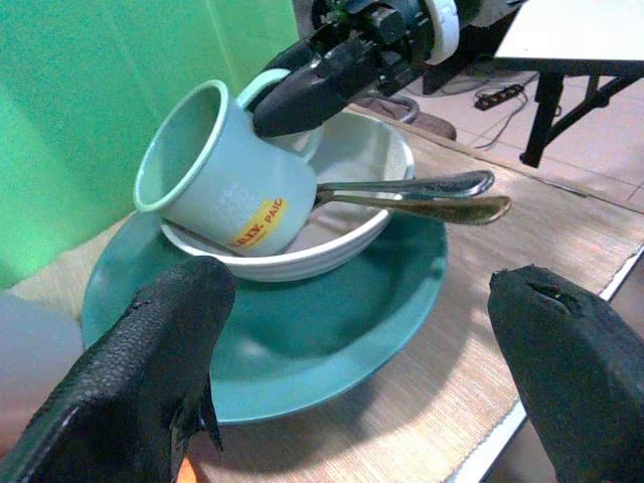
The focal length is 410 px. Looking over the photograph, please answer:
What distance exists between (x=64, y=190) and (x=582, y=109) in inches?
27.90

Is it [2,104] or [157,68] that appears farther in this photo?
[157,68]

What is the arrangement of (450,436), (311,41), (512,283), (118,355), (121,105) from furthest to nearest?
1. (121,105)
2. (311,41)
3. (450,436)
4. (512,283)
5. (118,355)

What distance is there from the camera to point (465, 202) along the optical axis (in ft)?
0.579

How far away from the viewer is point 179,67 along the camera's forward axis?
0.327m

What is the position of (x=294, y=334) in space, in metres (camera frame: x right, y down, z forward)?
(-0.017, 0.050, 0.226)

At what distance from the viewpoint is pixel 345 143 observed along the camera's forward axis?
0.923 ft

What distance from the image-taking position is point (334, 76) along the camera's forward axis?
0.193 m

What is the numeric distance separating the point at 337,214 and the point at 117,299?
5.77 inches

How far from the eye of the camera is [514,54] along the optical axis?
0.469 m

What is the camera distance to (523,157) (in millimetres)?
672

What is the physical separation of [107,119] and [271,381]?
0.792ft

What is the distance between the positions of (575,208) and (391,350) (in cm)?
17.6

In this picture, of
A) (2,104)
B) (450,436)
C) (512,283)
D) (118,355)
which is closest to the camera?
(118,355)

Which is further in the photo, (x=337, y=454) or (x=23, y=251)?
(x=23, y=251)

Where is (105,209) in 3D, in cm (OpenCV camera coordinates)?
(-18.3, -2.9, 34.1)

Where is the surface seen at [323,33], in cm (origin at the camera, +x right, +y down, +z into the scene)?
(-0.1, -11.4, 22.0)

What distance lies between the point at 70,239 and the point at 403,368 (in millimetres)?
285

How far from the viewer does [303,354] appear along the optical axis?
0.709 ft

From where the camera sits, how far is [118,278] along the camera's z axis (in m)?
0.257

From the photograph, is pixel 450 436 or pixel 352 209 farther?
pixel 352 209

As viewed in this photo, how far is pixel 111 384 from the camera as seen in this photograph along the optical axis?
0.057 meters

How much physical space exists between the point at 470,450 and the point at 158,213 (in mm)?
186
